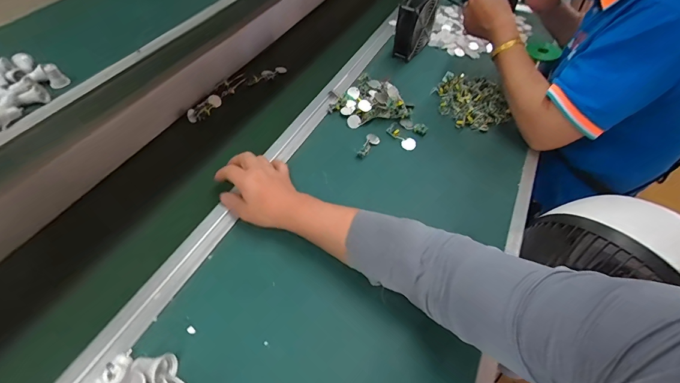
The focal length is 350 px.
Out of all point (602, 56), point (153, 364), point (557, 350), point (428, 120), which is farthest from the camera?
point (428, 120)

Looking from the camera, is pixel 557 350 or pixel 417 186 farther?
pixel 417 186

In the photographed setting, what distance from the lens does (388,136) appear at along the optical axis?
2.075 ft

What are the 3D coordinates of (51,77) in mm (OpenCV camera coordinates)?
(-591, -233, 707)

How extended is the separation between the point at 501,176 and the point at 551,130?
4.24 inches

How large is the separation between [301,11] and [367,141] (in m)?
0.471

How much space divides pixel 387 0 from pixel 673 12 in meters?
0.898

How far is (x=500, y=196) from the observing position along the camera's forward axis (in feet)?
1.890

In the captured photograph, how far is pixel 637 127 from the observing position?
545mm

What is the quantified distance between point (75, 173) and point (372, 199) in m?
0.438

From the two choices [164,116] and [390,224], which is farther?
[164,116]

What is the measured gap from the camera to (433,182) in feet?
1.936

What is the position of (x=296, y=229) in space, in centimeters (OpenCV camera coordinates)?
(-5.8, 5.0, 46.3)

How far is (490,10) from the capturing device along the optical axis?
24.56 inches

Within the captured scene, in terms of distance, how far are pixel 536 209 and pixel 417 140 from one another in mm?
331

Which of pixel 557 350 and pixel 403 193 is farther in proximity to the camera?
pixel 403 193

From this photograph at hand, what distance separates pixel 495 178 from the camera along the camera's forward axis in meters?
0.586

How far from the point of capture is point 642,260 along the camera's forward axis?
15.11 inches

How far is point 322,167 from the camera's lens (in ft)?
1.916

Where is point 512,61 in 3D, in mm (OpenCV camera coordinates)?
(297, -223, 592)

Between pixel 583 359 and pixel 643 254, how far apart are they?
237mm

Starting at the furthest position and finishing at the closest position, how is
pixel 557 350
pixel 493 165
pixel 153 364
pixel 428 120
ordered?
1. pixel 428 120
2. pixel 493 165
3. pixel 153 364
4. pixel 557 350

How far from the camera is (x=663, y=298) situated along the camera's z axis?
0.217 m
